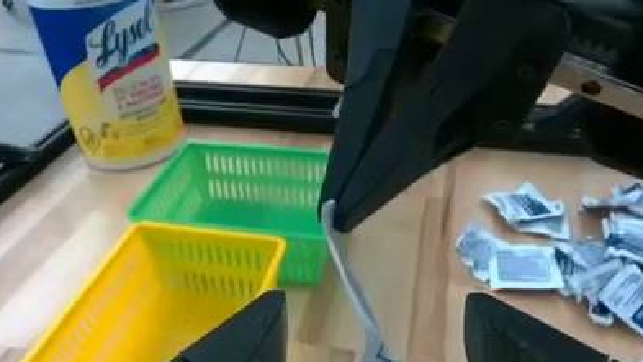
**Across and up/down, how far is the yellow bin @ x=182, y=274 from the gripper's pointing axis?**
11.8 cm left; 11.2 cm down

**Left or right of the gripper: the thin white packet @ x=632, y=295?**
right

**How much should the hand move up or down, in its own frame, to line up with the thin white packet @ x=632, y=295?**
11.2 cm down

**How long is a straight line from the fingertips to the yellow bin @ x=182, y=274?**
about 29.8 cm

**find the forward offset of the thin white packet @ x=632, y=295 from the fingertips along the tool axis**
about 21.9 cm

